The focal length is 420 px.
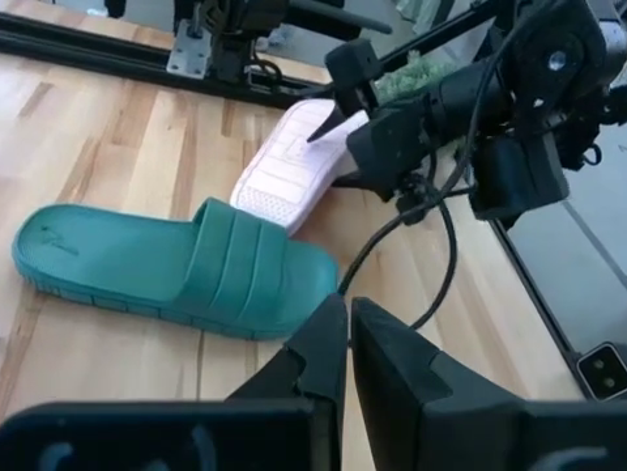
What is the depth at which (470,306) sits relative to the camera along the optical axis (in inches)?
17.64

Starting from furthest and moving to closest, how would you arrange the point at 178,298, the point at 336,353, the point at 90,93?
the point at 90,93, the point at 178,298, the point at 336,353

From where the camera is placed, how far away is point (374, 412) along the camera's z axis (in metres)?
0.080

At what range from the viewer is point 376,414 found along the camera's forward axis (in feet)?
0.256

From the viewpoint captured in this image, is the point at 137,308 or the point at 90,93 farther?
the point at 90,93

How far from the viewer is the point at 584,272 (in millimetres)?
1956

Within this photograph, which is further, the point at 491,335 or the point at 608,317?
the point at 608,317

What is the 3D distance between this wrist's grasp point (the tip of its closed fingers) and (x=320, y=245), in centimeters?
34.1

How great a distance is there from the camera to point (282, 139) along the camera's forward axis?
0.464 metres

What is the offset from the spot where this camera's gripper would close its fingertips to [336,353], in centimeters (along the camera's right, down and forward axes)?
(-0.6, 0.0, -3.7)

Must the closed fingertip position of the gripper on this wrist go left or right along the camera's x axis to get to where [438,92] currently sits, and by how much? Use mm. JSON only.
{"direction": "right", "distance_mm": 91}

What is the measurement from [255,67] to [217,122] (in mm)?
135

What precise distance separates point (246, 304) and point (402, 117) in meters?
0.195

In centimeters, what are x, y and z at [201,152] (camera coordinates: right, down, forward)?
(-13.4, -9.9, 50.6)

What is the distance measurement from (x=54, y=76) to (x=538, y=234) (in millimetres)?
2125

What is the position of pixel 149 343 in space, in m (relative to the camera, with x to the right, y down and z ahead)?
(-0.125, 0.083, 0.321)

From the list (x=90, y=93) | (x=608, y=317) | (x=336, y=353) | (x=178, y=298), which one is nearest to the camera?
(x=336, y=353)

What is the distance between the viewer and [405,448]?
0.207 feet

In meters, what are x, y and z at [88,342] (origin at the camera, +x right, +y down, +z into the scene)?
(-0.166, 0.078, 0.308)

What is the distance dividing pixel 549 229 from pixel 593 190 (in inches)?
27.59

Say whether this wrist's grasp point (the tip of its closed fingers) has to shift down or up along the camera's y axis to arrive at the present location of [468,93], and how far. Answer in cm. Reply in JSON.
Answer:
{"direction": "up", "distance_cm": 12.9}

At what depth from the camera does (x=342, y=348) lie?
0.075m

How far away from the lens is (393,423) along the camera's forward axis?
0.224ft

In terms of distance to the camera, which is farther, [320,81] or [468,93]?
[320,81]

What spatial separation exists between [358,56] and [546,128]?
0.560ft

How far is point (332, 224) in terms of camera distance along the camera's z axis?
480 mm

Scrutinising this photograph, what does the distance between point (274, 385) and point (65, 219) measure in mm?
353
